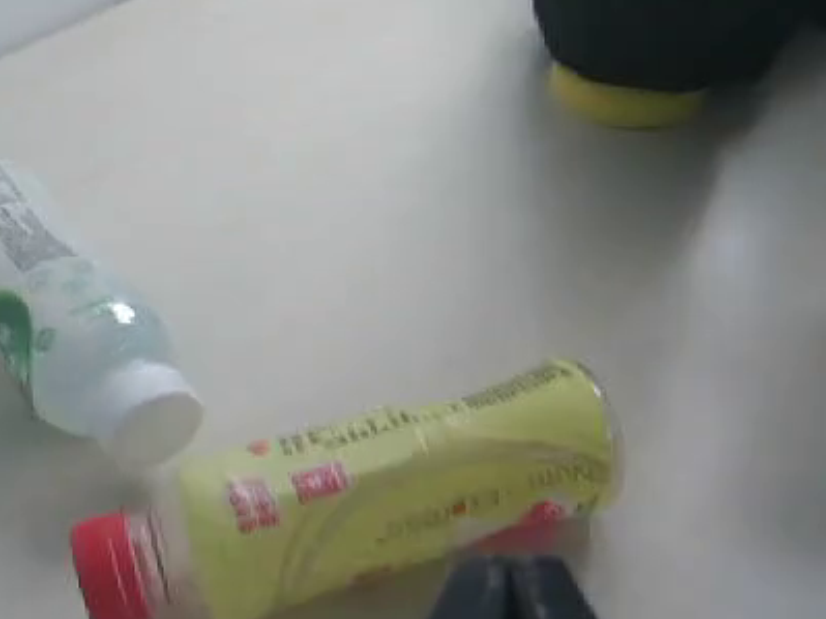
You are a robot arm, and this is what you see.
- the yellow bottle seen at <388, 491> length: 19.6cm
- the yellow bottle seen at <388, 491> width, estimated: 5.7cm
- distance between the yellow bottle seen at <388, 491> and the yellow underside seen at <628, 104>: 35.2cm
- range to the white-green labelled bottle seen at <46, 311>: 41.0cm
